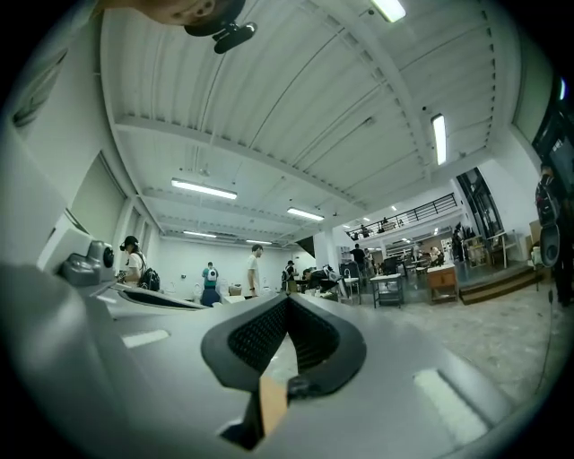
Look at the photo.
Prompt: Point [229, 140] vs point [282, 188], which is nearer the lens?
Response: Point [229, 140].

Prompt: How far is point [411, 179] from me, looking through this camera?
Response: 244 cm.

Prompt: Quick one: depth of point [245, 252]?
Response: 569 cm.

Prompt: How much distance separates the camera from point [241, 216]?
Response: 396 cm.

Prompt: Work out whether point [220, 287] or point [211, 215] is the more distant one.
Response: Point [220, 287].

